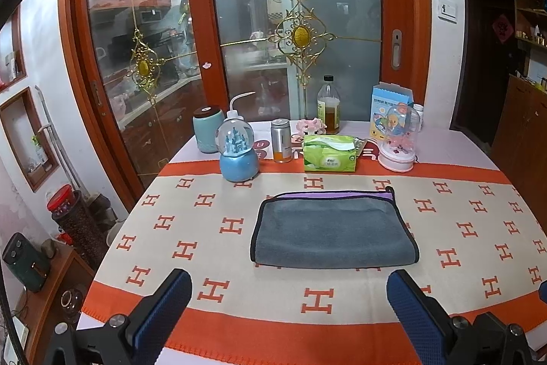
Q: To make the pink dome toy bump the teal cup by a sideways shove, should the shove go rightward or leftward, as the camera sees it?
A: Leftward
Q: If columns are counted from the image's right edge, is the pink dome toy's column number minus the blue snow globe's negative or positive?
A: Negative
Q: If the green tissue pack drifted to the right in the image and the blue snow globe didn't move, would the two get closer horizontally?
A: No
Q: In pixel coordinates, is x of the green tissue pack minus x of the teal cup positive or negative?
A: Positive
